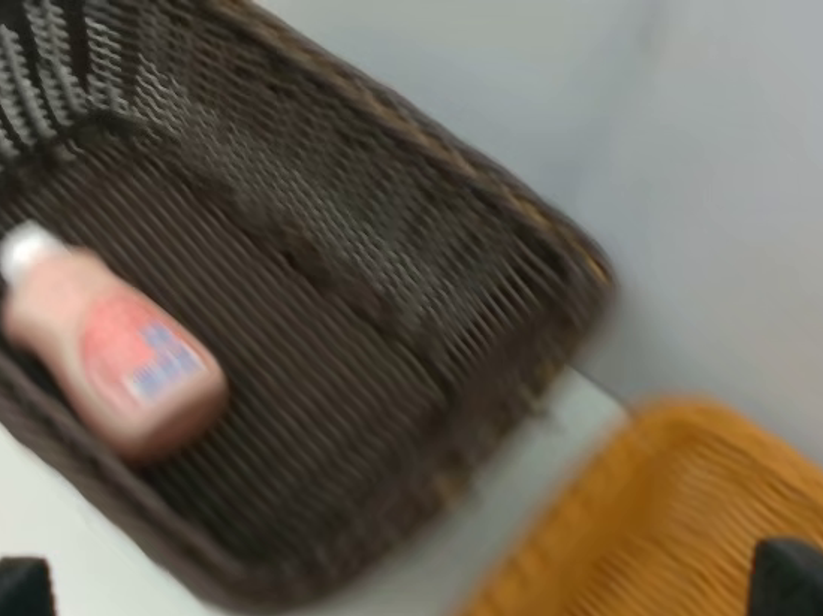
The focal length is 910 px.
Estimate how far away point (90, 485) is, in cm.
29.5
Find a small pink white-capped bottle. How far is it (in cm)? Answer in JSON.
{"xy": [109, 350], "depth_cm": 37.3}
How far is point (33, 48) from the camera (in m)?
0.449
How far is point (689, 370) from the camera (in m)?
0.387
